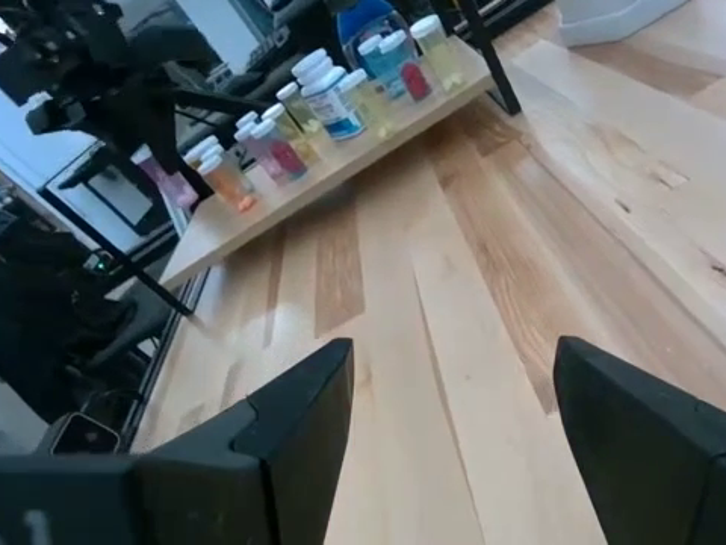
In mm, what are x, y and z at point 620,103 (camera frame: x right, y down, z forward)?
(196, -129, 355)

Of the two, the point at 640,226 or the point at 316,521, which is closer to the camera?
the point at 316,521

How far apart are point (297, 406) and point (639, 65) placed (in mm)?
428

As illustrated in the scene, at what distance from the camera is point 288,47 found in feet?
3.480

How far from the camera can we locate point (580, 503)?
179 mm

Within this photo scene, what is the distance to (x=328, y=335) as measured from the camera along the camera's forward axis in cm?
36.4

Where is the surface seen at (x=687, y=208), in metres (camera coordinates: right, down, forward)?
(0.175, -0.035, 0.248)

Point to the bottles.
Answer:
(316,100)

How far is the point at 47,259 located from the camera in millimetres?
772

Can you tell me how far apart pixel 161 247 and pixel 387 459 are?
631 millimetres

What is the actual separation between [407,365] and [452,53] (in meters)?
0.301

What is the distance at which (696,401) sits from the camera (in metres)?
0.068

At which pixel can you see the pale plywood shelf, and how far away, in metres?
(359, 153), 0.468 metres

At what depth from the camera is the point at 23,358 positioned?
1417 mm

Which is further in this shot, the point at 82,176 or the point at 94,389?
the point at 82,176

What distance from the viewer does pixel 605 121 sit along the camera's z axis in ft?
1.150

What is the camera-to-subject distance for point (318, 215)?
540mm

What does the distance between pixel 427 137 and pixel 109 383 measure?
4.574 feet

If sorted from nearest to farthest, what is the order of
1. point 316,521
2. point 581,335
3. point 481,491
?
point 316,521, point 481,491, point 581,335
